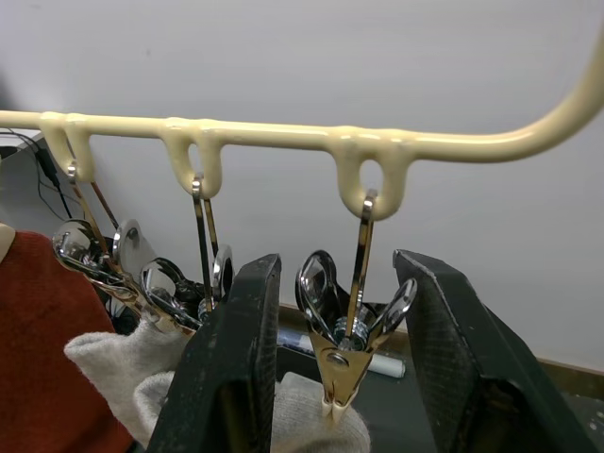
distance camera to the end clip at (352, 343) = 9.7 cm.
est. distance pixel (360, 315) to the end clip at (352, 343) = 0.8 cm.
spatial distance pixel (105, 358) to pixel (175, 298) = 5.0 cm.
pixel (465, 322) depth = 6.8 cm.
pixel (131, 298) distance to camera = 13.9 cm.
